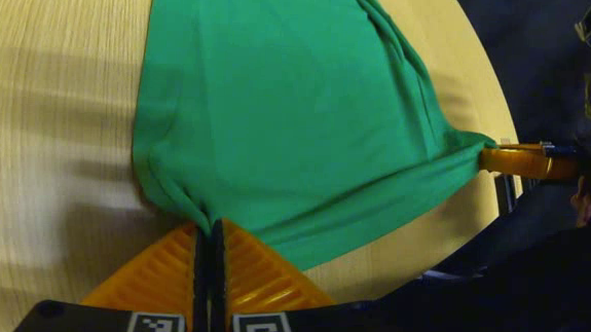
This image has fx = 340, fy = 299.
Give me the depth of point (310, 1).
269 millimetres
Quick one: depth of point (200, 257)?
124 millimetres
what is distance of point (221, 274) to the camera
110 millimetres
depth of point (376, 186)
243 millimetres
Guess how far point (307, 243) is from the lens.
202 millimetres
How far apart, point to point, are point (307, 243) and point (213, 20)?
182 millimetres
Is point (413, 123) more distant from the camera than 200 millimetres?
Yes
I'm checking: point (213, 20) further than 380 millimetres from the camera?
No
